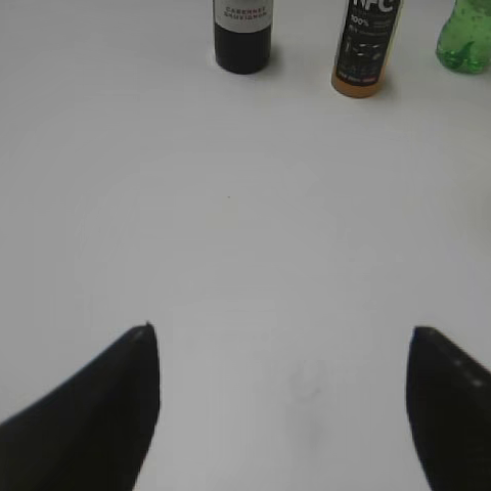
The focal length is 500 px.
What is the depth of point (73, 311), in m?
0.37
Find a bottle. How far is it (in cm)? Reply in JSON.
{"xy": [242, 20], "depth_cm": 49.9}
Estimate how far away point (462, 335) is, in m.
0.36
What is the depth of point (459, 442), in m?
0.09
